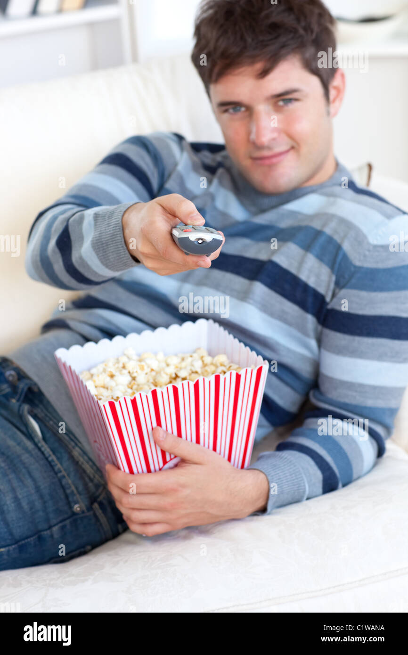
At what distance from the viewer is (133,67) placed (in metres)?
1.41

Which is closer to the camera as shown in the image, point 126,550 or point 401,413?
point 126,550

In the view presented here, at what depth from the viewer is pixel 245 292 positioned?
1044 millimetres

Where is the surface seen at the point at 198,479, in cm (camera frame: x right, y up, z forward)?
(-1, -20, 80)

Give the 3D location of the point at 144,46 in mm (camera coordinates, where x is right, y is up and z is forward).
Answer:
(-172, 809, 1735)

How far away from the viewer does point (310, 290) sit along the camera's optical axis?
3.28ft

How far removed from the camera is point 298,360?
3.35 feet

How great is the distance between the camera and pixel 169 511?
2.66 ft

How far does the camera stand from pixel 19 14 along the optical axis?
5.08 feet

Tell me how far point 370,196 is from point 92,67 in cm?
117

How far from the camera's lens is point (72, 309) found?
47.4 inches

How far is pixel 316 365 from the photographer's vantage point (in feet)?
3.40

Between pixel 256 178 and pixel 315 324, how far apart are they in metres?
0.31

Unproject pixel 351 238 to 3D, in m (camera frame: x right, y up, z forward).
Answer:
(0.24, 0.15, 0.99)

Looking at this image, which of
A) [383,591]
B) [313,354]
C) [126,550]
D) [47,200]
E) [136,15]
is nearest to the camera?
[383,591]

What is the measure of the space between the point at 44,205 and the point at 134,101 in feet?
1.11

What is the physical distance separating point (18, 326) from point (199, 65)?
0.62 meters

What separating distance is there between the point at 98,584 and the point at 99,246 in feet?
1.51

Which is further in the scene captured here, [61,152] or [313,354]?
[61,152]

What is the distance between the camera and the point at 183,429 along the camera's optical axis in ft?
2.57

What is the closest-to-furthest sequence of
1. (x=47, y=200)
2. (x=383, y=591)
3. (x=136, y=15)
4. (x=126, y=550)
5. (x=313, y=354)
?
(x=383, y=591) < (x=126, y=550) < (x=313, y=354) < (x=47, y=200) < (x=136, y=15)
